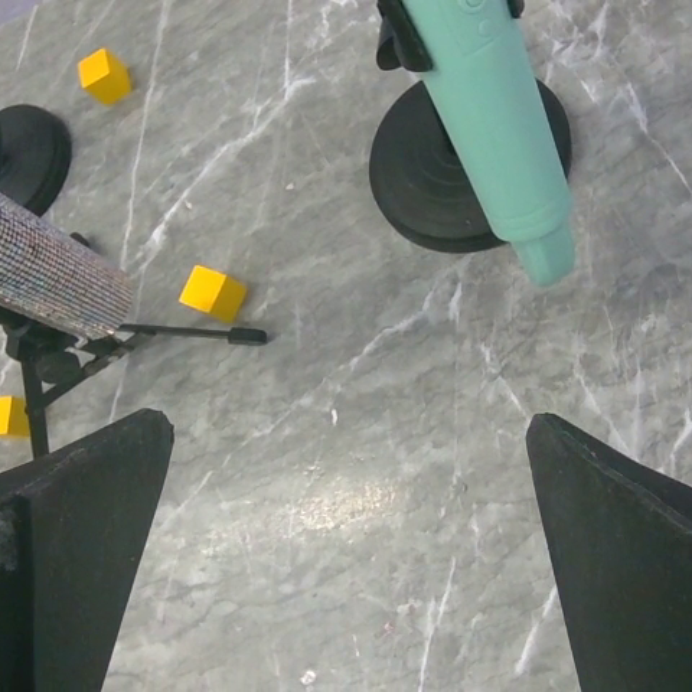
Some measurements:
Along where the gripper points, the separation between its tips and the round-base stand @ (427, 202) is 20 centimetres.
The lateral correction needed for the round-base stand @ (427, 202) is to the right.
